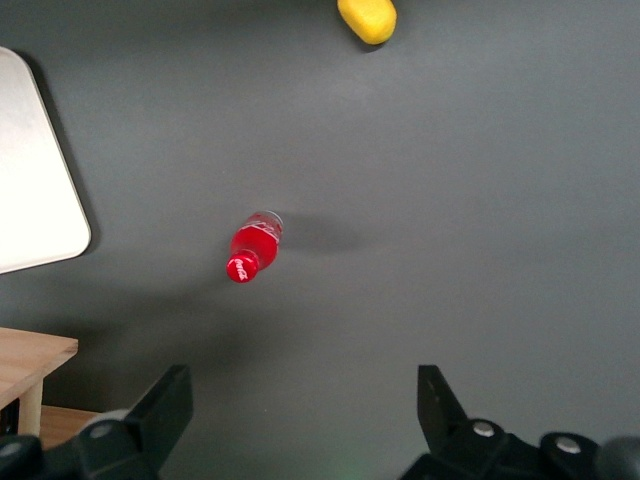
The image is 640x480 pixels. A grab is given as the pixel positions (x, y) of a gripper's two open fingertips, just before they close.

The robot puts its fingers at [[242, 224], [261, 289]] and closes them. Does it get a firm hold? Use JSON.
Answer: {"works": true}

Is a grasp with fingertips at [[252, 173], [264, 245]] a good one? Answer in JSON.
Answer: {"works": false, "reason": "finger_hits_object"}

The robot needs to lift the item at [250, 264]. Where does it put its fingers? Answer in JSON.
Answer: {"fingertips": [[226, 241], [276, 266]]}

